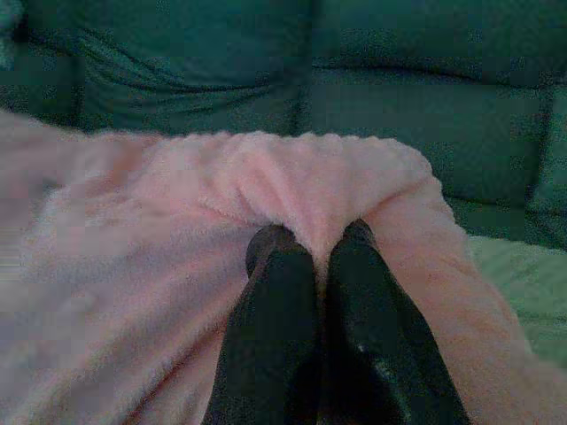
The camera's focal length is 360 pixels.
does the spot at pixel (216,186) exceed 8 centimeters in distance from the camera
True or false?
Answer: True.
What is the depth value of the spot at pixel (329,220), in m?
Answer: 0.087 meters.
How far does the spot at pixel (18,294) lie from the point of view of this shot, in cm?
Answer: 9.5 centimeters.
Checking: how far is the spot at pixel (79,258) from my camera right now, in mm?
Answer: 102 millimeters.
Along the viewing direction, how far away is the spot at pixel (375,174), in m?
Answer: 0.127 meters.
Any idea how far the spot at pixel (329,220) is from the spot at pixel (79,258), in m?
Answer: 0.072 meters.
